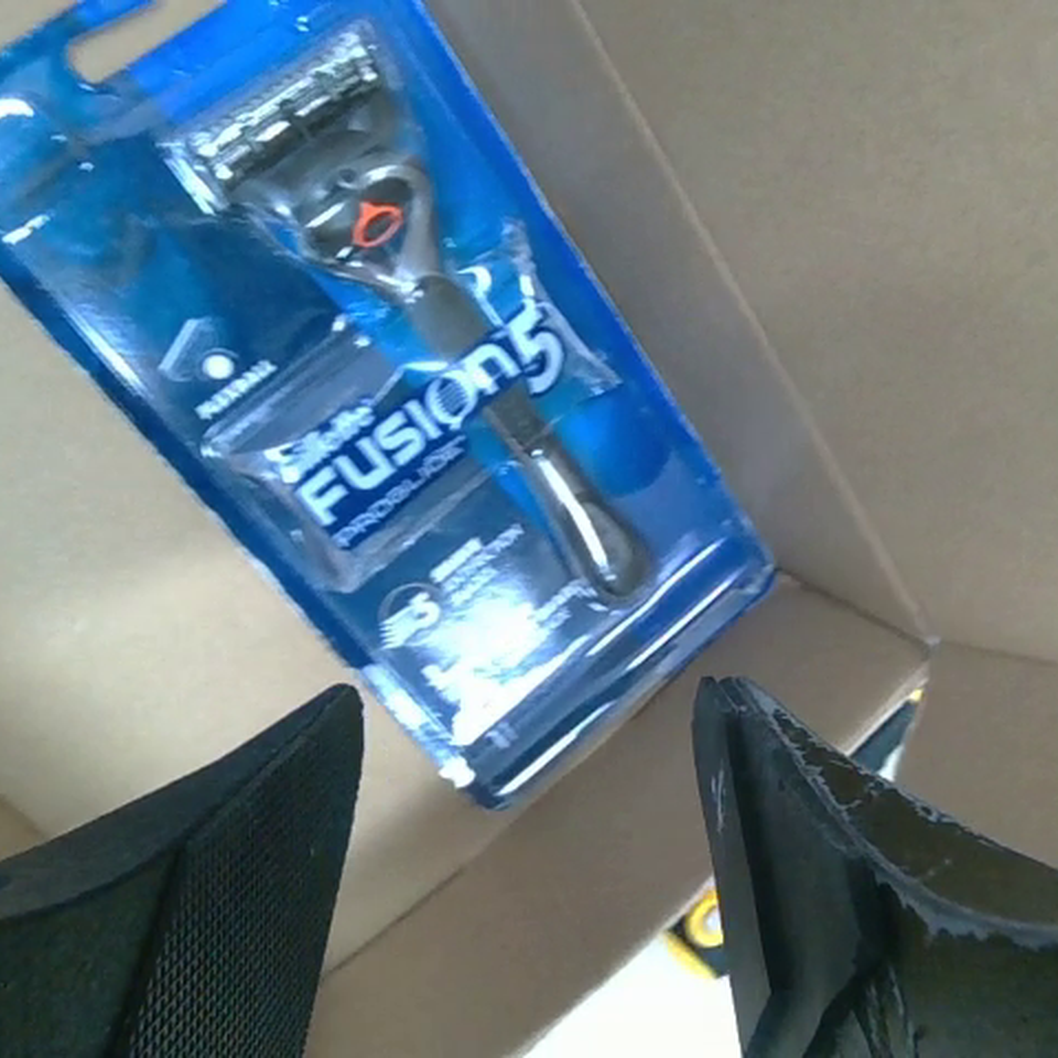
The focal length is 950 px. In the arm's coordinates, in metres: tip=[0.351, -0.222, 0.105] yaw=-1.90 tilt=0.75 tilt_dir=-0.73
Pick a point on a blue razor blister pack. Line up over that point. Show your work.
Blue razor blister pack: pixel (351, 373)
Going straight down, the gripper lands at: (436, 582)
Offset right in the image ≈ -0.021 m
Offset up in the image ≈ 0.049 m
Image right, in the arm's axes = (cos(yaw), sin(yaw)) = (cos(-1.90), sin(-1.90)) = (-0.323, -0.946)
Image up, in the arm's axes = (-sin(yaw), cos(yaw)) = (0.946, -0.323)
Move = offset right × image right + offset up × image up = -0.021 × (-0.323, -0.946) + 0.049 × (0.946, -0.323) = (0.053, 0.004) m
Goal = tip + move = (0.351, -0.222) + (0.053, 0.004) = (0.404, -0.218) m
Distance to move = √(0.053² + 0.004²) = 0.053 m
Lined up before moving (within 0.02 m)? 0.053 ≥ 0.02, so no
